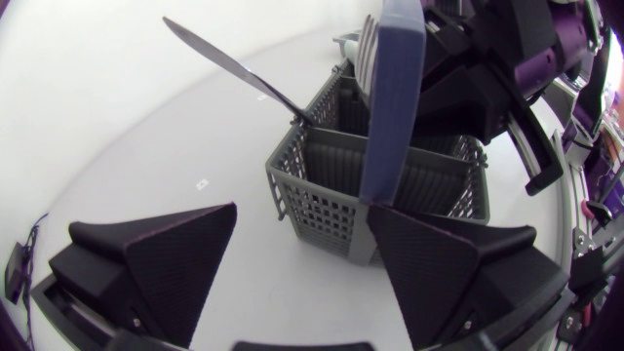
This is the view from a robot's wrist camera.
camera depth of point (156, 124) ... 18 in.
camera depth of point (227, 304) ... 7 in.
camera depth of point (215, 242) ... 3 in.
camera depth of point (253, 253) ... 9 in.
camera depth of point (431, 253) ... 2 in.
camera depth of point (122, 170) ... 14 in.
